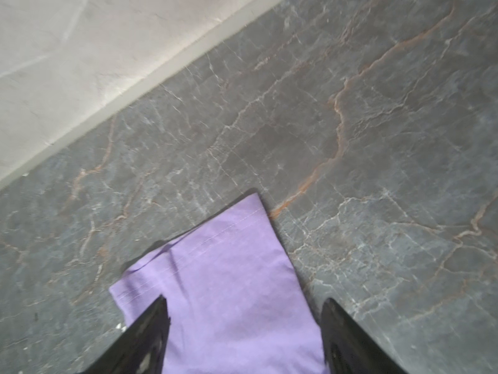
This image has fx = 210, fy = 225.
Prompt: From the tips of the fingers, how far forward along the approach axis is the lilac cloth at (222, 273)?
Response: 7.0 cm

Prompt: Left or right: where is the lilac cloth relative to the jaws?
Response: left

